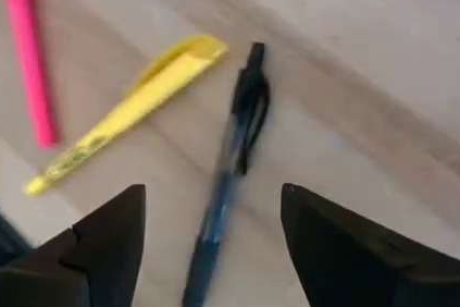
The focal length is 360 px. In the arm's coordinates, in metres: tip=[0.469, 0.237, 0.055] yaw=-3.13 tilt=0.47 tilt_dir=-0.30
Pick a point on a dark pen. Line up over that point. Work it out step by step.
Dark pen: at (230, 173)
Where the gripper would land: (249, 161)
Offset right in the image ≈ -0.008 m
Offset up in the image ≈ -0.006 m
Image right, in the arm's axes = (cos(yaw), sin(yaw)) = (cos(-3.13), sin(-3.13)) = (-1.000, -0.012)
Image up, in the arm's axes = (-sin(yaw), cos(yaw)) = (0.012, -1.000)
Move = offset right × image right + offset up × image up = -0.008 × (-1.000, -0.012) + (-0.006) × (0.012, -1.000) = (0.008, 0.006) m
Target = tip + move = (0.469, 0.237) + (0.008, 0.006) = (0.477, 0.243) m
Length of the move = √(0.008² + 0.006²) = 0.010 m
Lined up before the move (within 0.02 m)? 0.010 < 0.02, so yes
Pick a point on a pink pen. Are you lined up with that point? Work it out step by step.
Pink pen: at (25, 37)
Where the gripper would land: (249, 161)
Offset right in the image ≈ -0.111 m
Offset up in the image ≈ 0.050 m
Image right, in the arm's axes = (cos(yaw), sin(yaw)) = (cos(-3.13), sin(-3.13)) = (-1.000, -0.012)
Image up, in the arm's axes = (-sin(yaw), cos(yaw)) = (0.012, -1.000)
Move = offset right × image right + offset up × image up = -0.111 × (-1.000, -0.012) + 0.050 × (0.012, -1.000) = (0.112, -0.049) m
Target = tip + move = (0.469, 0.237) + (0.112, -0.049) = (0.581, 0.188) m
Length of the move = √(0.112² + (-0.049)²) = 0.122 m
Lined up (within 0.02 m)? 0.122 ≥ 0.02, so no
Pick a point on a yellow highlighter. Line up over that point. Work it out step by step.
Yellow highlighter: at (128, 113)
Where the gripper would land: (249, 161)
Offset right in the image ≈ -0.053 m
Offset up in the image ≈ 0.018 m
Image right, in the arm's axes = (cos(yaw), sin(yaw)) = (cos(-3.13), sin(-3.13)) = (-1.000, -0.012)
Image up, in the arm's axes = (-sin(yaw), cos(yaw)) = (0.012, -1.000)
Move = offset right × image right + offset up × image up = -0.053 × (-1.000, -0.012) + 0.018 × (0.012, -1.000) = (0.053, -0.017) m
Target = tip + move = (0.469, 0.237) + (0.053, -0.017) = (0.522, 0.220) m
Length of the move = √(0.053² + (-0.017)²) = 0.056 m
Lined up before the move (within 0.02 m)? 0.056 ≥ 0.02, so no
